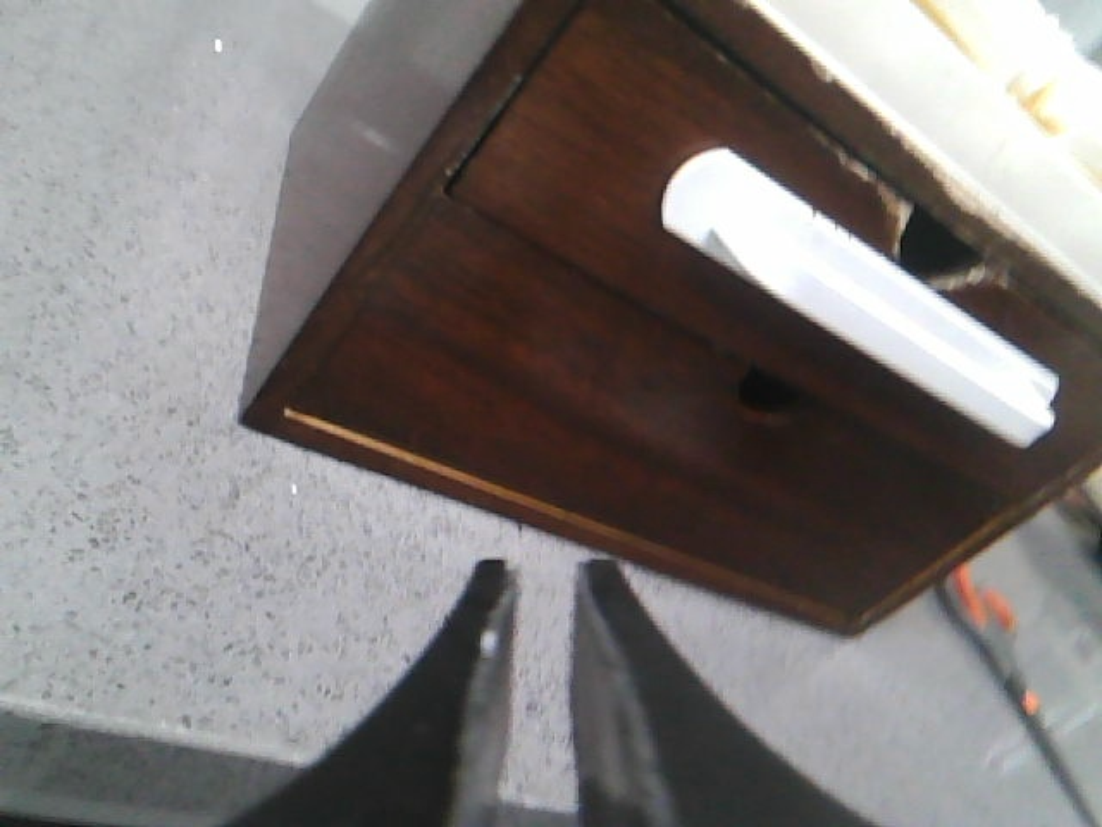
Q: How far back from the lens is the white strip?
(A) 11.5 inches (B) 21.4 inches
A: (A)
Q: Determine the physical width of the white strip.
(A) 1.2 inches (B) 4.1 inches (C) 7.4 inches (D) 2.2 inches
A: (A)
